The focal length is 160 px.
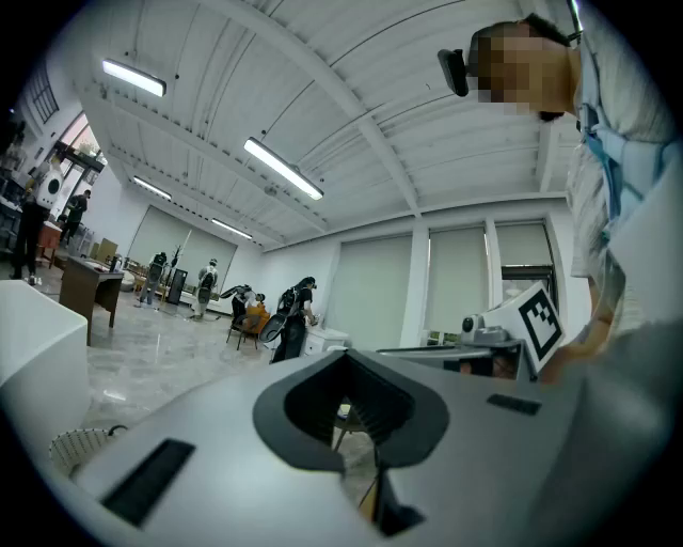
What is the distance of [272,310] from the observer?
13.586ft

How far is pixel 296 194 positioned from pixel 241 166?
1.04 m

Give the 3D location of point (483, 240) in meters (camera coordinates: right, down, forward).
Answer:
(1.897, -0.417, 1.712)

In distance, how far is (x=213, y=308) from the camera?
4.46 meters

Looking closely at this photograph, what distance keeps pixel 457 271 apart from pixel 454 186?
114.9cm

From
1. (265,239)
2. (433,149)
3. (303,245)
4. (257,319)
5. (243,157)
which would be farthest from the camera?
(265,239)

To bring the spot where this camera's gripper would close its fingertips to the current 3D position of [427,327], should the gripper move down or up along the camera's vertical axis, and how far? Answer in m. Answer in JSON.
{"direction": "down", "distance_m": 0.667}

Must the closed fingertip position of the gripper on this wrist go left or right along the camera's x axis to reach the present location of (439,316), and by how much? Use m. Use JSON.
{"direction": "right", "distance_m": 1.239}

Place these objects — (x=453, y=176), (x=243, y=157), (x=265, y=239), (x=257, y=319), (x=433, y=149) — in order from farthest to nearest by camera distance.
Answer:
(x=265, y=239), (x=257, y=319), (x=243, y=157), (x=453, y=176), (x=433, y=149)

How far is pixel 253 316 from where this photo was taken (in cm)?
302.2

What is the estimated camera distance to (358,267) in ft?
9.64

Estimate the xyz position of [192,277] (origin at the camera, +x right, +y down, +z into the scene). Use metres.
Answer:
(-4.689, 0.162, 3.975)

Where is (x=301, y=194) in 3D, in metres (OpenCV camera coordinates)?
(-0.721, -1.381, 2.664)

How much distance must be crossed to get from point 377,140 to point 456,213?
58.37 inches

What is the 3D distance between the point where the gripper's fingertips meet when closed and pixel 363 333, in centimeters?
248.8

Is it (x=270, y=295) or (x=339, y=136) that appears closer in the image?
(x=339, y=136)

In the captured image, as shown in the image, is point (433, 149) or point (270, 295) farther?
point (270, 295)

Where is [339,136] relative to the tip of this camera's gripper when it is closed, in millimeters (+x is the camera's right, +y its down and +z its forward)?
(-30, -1583, 1378)

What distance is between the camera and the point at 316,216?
3.20 meters

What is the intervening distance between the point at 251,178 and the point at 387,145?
2108 millimetres

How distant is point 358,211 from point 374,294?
4.975 feet

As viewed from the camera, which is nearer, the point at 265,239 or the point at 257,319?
the point at 257,319

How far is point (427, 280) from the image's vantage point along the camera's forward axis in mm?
2025

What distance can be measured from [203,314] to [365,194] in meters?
4.93

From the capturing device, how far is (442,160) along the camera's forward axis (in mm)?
1457

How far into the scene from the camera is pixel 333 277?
3235 millimetres

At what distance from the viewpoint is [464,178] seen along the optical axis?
1565 millimetres
